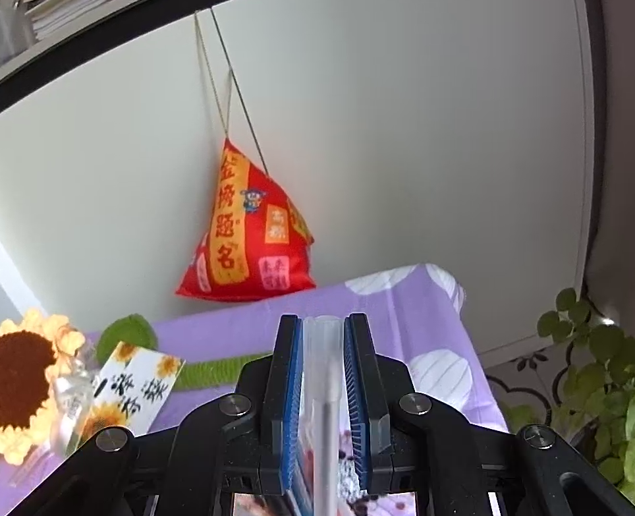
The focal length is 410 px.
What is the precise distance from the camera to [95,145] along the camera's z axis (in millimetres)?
522

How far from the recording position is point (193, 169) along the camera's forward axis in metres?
0.553

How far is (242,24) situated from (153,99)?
6.27 inches

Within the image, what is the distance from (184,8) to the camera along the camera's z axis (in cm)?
44.0

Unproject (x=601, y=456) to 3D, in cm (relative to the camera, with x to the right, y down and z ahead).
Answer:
(37.1, 27.4, 39.4)

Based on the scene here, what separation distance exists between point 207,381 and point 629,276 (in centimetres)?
75.3

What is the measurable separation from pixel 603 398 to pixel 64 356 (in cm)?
59.6

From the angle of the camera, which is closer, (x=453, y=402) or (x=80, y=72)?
(x=453, y=402)

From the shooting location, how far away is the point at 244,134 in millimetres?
531

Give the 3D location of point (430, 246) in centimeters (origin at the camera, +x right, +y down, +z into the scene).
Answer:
(18.4, -1.8, 64.7)

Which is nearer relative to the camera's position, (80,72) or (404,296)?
(404,296)

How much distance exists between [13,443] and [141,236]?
1.300ft

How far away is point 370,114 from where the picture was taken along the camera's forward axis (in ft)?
1.718

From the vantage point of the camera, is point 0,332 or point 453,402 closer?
point 453,402

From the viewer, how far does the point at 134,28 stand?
448mm

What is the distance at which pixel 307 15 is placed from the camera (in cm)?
44.7

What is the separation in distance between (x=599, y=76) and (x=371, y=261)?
51.2 centimetres

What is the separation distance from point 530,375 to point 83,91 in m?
1.001

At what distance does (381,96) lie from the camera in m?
0.511

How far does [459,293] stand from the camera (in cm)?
43.4

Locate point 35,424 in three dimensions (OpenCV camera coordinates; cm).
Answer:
(-27.4, 17.0, 30.4)

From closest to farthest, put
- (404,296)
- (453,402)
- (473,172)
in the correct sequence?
(453,402) < (404,296) < (473,172)

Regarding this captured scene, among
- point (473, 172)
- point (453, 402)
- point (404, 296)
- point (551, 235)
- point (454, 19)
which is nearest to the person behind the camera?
point (453, 402)
